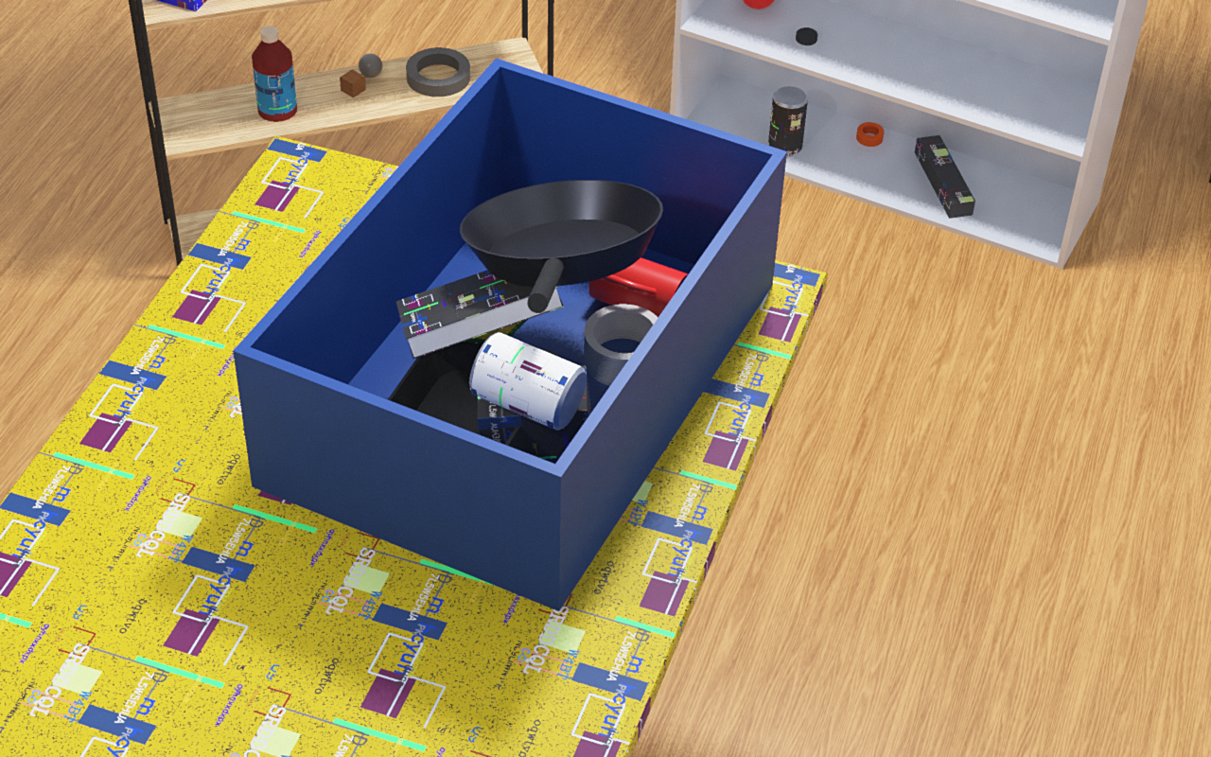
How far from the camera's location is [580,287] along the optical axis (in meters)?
2.701

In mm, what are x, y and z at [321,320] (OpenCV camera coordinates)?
(-328, -67, 2439)

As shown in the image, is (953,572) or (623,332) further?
(953,572)

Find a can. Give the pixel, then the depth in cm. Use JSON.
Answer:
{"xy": [528, 380], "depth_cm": 227.5}

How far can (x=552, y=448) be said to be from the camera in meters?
2.376

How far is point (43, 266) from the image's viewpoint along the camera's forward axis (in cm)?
377.9

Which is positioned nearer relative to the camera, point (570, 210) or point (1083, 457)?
point (570, 210)

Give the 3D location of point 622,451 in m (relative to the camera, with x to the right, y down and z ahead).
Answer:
(0.018, 0.081, 2.346)

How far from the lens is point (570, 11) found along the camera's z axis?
4367 millimetres

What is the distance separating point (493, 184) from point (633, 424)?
1.814ft

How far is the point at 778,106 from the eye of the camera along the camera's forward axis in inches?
155.76

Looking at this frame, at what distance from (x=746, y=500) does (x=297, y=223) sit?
98.9cm

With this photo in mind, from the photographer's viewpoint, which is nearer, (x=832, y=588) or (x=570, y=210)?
(x=570, y=210)

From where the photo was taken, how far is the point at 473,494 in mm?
2263

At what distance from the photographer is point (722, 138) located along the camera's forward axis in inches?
101.42

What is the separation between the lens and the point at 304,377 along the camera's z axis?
2269 mm

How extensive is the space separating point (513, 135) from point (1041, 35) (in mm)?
1429

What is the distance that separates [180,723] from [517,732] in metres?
0.354
